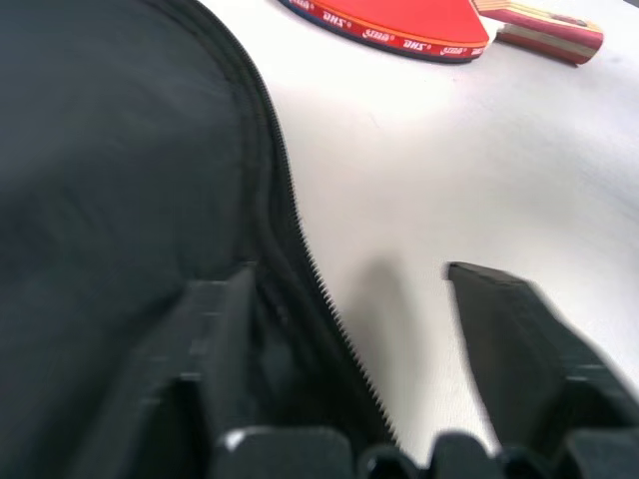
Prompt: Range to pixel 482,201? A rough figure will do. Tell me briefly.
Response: The estimated depth of pixel 482,201 from the camera is 17 cm.

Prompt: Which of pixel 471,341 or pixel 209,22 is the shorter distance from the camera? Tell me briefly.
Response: Checking pixel 471,341 against pixel 209,22, the one with less depth is pixel 471,341.

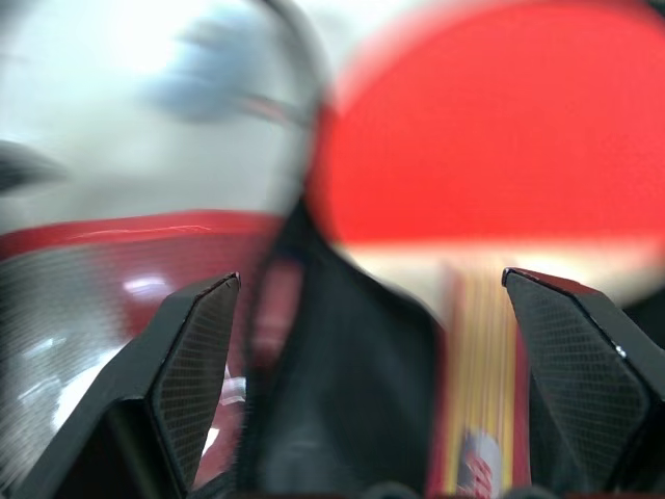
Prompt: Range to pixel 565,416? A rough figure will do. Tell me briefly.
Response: The estimated depth of pixel 565,416 from the camera is 8 cm.

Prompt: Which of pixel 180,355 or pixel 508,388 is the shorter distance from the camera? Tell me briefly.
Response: Checking pixel 180,355 against pixel 508,388, the one with less depth is pixel 180,355.

